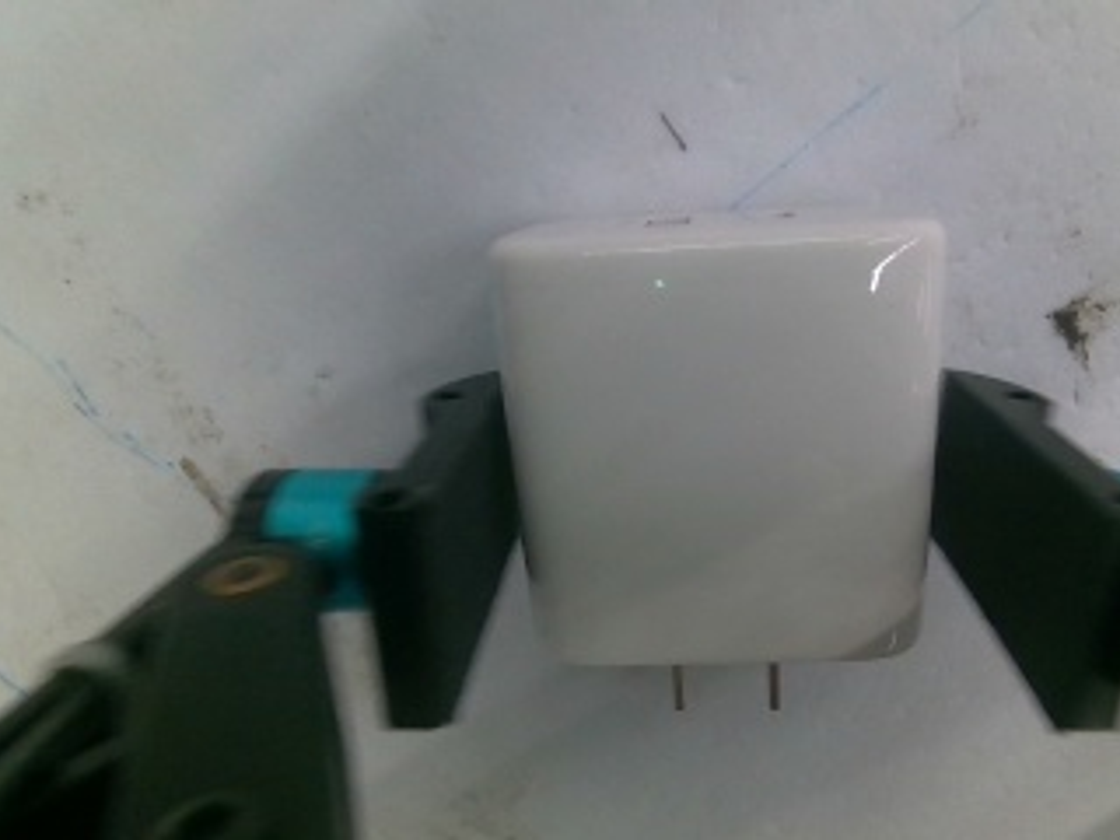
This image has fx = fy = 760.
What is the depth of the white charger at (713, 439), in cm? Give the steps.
True size ≈ 4.1 cm
Endpoints: (512, 439), (932, 439)
Size in the image = 932 − 512 = 420 px
Distance = focal length × true size ÷ size in the image = 760 × 4.1 ÷ 420 = 7.4 cm
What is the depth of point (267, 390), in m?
0.108
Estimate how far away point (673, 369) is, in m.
0.071
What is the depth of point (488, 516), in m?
0.078
